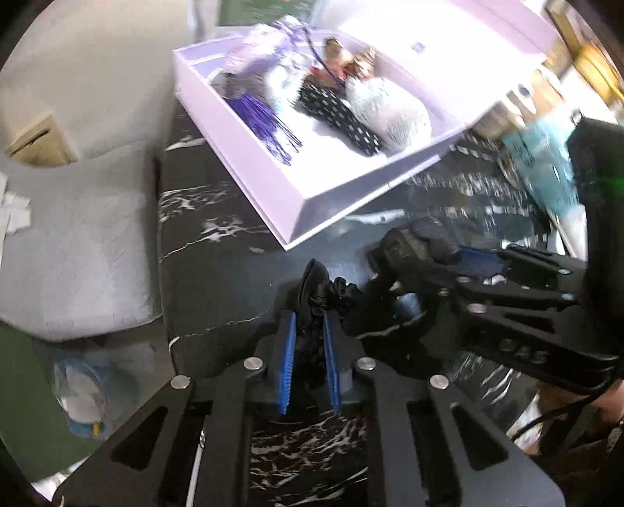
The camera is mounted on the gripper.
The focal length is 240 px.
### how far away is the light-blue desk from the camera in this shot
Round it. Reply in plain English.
I can't find the light-blue desk in this picture.

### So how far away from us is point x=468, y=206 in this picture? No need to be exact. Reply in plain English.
The distance from the camera to point x=468, y=206 comes out to 260 mm.

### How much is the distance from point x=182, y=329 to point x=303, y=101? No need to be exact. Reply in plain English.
A straight line from point x=182, y=329 to point x=303, y=101 would be 263 mm long.

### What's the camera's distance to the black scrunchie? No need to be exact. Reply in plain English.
The black scrunchie is at a depth of 149 mm.

